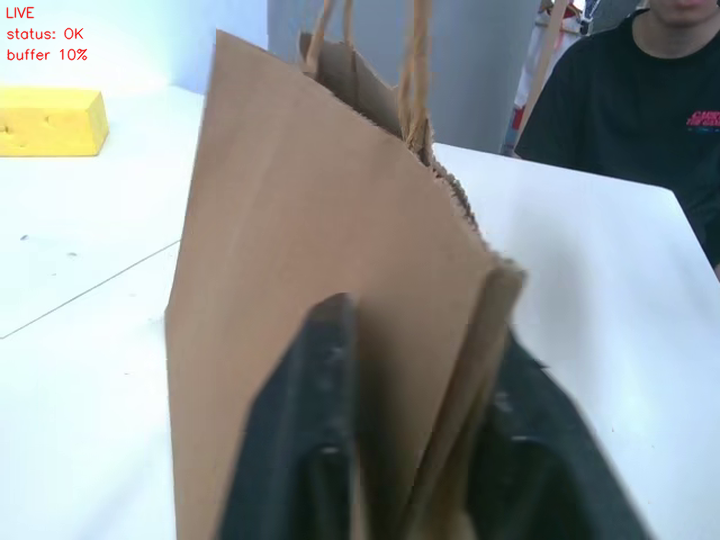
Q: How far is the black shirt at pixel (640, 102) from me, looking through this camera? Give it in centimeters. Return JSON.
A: {"estimate_cm": 86}
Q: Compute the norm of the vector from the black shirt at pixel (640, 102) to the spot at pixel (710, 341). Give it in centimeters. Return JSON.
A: {"estimate_cm": 76}
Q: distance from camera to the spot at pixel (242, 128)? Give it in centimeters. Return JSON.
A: {"estimate_cm": 17}
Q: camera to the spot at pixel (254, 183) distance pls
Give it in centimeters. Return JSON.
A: {"estimate_cm": 15}
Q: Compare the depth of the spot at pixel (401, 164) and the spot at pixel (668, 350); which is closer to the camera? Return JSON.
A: {"estimate": "spot at pixel (401, 164)"}
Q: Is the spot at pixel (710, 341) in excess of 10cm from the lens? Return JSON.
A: {"estimate": true}
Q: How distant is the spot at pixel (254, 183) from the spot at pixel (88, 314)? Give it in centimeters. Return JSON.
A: {"estimate_cm": 17}
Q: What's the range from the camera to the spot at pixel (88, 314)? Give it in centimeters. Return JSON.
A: {"estimate_cm": 26}
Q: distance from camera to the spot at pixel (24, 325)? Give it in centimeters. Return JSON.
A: {"estimate_cm": 24}
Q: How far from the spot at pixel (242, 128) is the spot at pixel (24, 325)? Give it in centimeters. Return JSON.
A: {"estimate_cm": 18}
